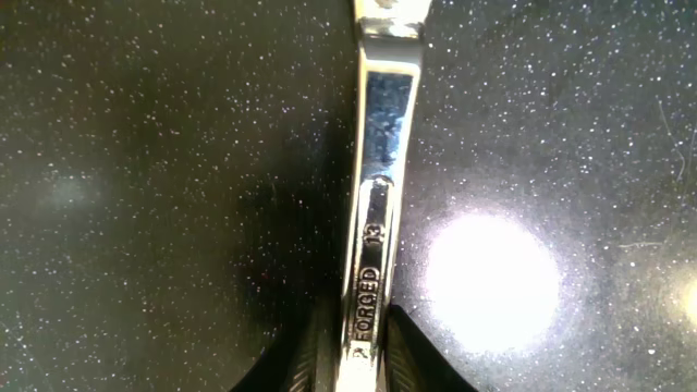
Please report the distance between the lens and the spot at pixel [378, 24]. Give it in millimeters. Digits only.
85
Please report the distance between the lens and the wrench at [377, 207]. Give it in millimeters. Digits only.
85
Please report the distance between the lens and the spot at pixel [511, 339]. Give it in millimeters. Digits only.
98
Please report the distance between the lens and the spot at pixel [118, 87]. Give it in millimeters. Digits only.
88
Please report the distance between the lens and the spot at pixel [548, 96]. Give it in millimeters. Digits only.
92
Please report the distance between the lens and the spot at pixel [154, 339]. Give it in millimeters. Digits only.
96
